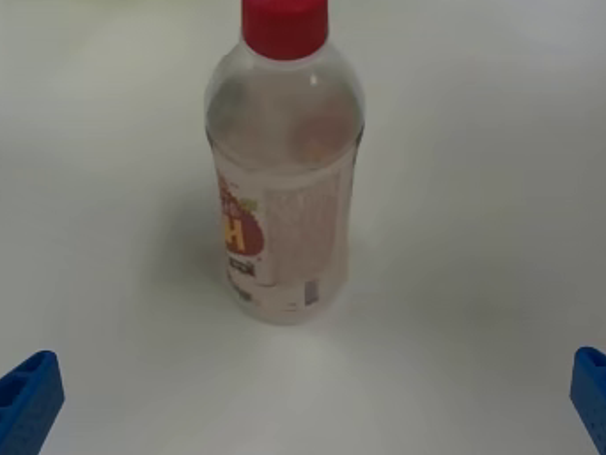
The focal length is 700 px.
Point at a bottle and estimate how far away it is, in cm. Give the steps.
Pixel: (282, 153)
Opposite edges: (208, 141), (360, 141)
Apparent size = 360 − 208 = 152 px
Real size ≈ 6.3 cm
Depth = focal length × real size / apparent size = 700 × 6.3 / 152 = 29.0 cm
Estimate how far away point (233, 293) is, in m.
0.392
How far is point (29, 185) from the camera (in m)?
0.443
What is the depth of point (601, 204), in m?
0.449
